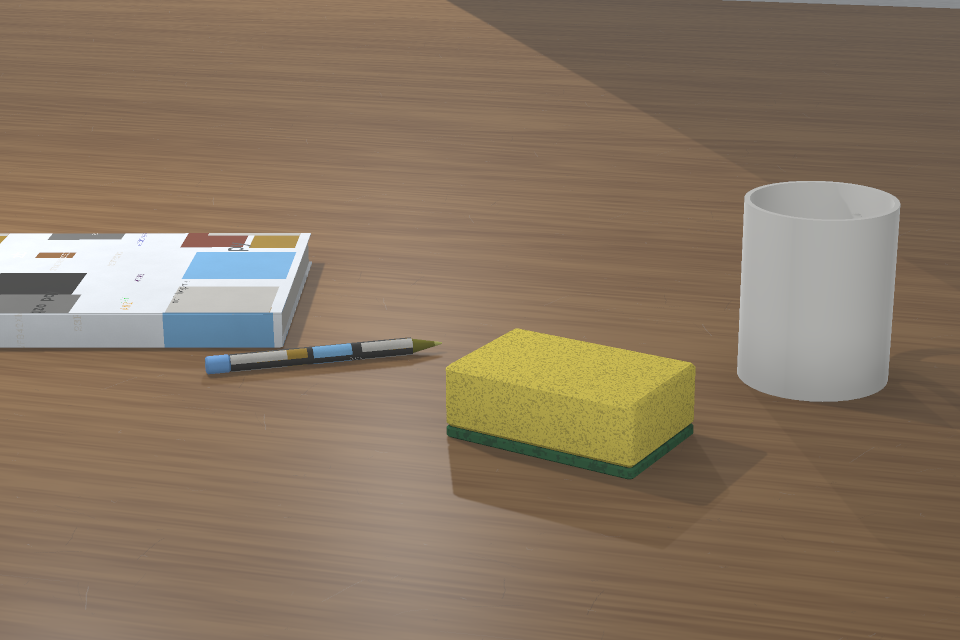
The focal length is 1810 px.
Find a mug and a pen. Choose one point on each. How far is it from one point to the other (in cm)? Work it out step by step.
Mug: at (817, 289), depth: about 97.1 cm
Pen: at (315, 355), depth: about 104.7 cm
Gap in the image plane: about 27.9 cm
Depth gap = 104.7 - 97.1 = 7.6 cm
Total distance = sqrt(gap in the image plane^2 + depth gap^2) = sqrt(27.9^2 + 7.6^2) = 28.9 cm
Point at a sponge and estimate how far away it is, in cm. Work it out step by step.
Position in the image: (571, 402)
Edges: (446, 378), (692, 427)
Apparent span = sqrt((692 - 446)^2 + (427 - 378)^2) = 251 px
True span: about 13.1 cm
Depth = focal length * true span / apparent span = 1810 * 13.1 / 251 = 94.5 cm
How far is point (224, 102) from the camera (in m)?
1.74
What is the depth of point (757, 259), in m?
0.99
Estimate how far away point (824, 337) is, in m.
0.98
